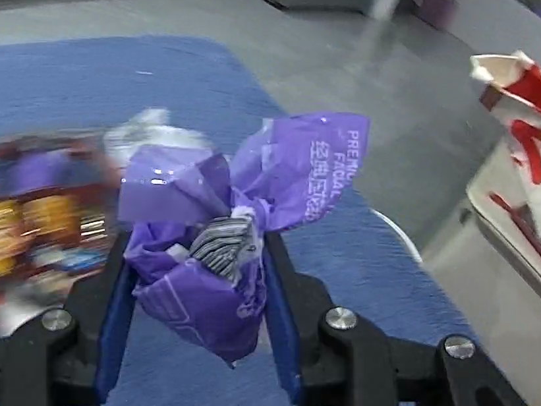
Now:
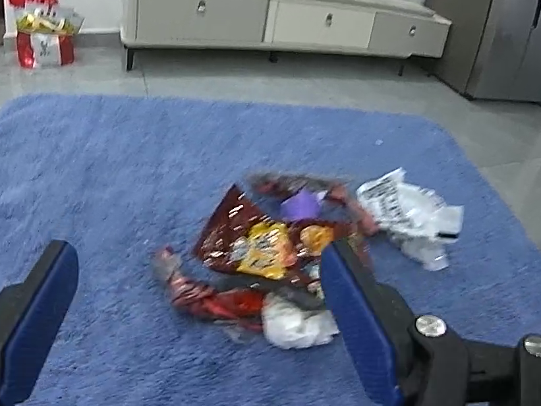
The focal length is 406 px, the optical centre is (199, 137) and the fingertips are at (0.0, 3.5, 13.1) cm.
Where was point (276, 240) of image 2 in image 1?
[1, 223]
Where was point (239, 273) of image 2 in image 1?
out of view
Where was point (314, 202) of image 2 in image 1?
[46, 165]
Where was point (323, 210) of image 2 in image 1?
[58, 173]
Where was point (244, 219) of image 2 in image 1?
out of view
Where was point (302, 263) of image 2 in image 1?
[31, 248]
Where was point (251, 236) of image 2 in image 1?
out of view
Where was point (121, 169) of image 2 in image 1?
out of view
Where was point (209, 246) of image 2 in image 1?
out of view
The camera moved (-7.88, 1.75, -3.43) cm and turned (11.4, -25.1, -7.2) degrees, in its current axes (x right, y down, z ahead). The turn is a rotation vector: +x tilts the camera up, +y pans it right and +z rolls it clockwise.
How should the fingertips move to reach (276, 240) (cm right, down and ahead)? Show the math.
In image 1: (1, 223)
Lens distortion: too large to triangulate
Estimated depth ≈ 27.3 cm
Right of the camera ≈ 5.3 cm
Down from the camera ≈ 7.2 cm
From the fingertips = (right, down, depth) - fingertips = (5.3, 7.2, 27.3) - (0.0, 3.5, 13.1) = (5.3, 3.7, 14.2) cm
Between the fingers? no
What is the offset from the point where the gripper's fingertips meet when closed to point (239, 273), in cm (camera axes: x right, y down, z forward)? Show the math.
In image 1: out of view, so can't triangulate
Estimated depth ≈ 23.9 cm
Right of the camera ≈ 2.5 cm
Down from the camera ≈ 8.3 cm
From the fingertips = (right, down, depth) - fingertips = (2.5, 8.3, 23.9) - (0.0, 3.5, 13.1) = (2.5, 4.8, 10.8) cm
Between the fingers? no
